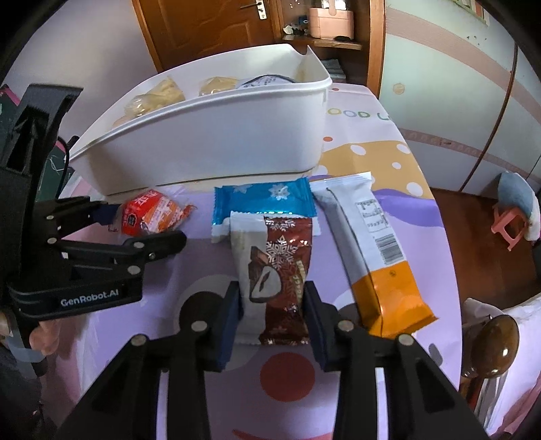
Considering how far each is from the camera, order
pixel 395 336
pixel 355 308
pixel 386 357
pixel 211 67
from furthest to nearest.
pixel 211 67
pixel 355 308
pixel 395 336
pixel 386 357

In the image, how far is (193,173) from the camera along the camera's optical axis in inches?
7.12

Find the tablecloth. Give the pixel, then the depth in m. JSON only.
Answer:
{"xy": [372, 135], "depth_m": 0.202}

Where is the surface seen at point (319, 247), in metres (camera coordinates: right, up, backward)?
(0.033, -0.010, -0.142)

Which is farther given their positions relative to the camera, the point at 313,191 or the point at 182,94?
the point at 182,94

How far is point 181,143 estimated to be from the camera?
0.480ft

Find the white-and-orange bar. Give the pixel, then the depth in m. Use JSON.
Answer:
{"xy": [372, 250], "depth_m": 0.114}

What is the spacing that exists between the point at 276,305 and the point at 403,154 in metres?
0.203

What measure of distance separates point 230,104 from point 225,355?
0.142 metres

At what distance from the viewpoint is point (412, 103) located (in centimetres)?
56.0

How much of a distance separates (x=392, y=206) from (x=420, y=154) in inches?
37.37

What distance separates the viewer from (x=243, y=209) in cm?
14.4

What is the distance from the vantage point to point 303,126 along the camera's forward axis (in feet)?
0.435

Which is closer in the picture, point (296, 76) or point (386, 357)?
point (386, 357)

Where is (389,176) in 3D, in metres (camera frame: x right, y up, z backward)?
(0.111, 0.054, -0.168)

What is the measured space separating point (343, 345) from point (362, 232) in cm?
7.4

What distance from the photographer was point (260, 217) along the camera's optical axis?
0.132 m

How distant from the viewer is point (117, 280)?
3.07 inches

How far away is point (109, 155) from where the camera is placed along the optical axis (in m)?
0.149
